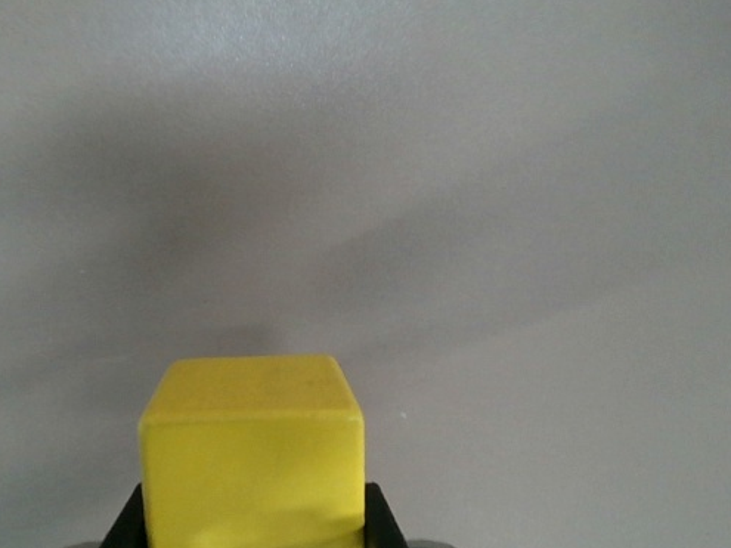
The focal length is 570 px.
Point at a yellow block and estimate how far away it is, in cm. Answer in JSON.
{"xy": [250, 439], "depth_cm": 12.5}
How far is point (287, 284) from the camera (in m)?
0.225
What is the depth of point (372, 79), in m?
0.202
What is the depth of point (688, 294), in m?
0.245
